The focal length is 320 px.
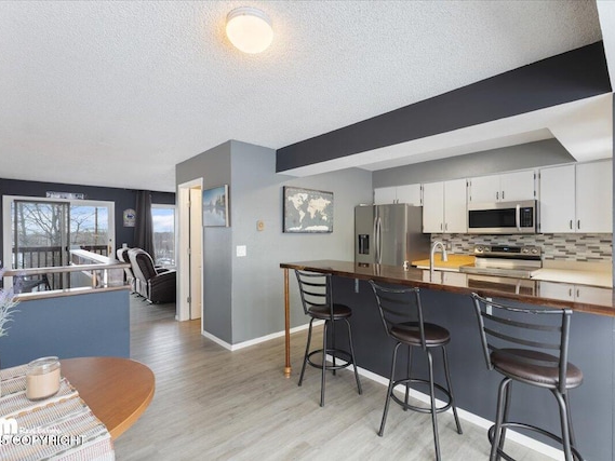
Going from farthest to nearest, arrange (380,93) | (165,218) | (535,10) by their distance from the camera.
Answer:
(165,218), (380,93), (535,10)

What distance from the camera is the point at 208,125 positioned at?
3.08 meters

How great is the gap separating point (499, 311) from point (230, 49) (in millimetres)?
2315

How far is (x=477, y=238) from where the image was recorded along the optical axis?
4.38m

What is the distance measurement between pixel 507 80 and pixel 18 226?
8.60 m

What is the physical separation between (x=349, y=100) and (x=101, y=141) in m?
2.92

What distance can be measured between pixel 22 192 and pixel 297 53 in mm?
7429

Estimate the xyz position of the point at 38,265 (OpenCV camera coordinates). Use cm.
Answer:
(-573, 74, 683)

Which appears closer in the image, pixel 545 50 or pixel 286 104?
pixel 545 50

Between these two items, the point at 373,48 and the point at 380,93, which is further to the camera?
the point at 380,93

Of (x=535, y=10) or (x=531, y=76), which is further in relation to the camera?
(x=531, y=76)

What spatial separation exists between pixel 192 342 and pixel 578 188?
187 inches

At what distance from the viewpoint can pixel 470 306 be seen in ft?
7.03

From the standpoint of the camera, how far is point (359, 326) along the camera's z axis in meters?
2.90

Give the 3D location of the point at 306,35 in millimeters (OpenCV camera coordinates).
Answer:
(-4, -1025, 1653)

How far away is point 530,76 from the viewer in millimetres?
1958

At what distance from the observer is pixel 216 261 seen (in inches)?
152

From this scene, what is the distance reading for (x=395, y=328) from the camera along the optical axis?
6.90 ft

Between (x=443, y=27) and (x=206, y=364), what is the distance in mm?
3365

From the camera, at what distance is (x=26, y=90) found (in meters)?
2.31

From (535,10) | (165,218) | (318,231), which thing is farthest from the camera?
(165,218)

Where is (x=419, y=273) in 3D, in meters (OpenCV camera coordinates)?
(0.85, 0.32, 2.35)

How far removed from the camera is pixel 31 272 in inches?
91.9
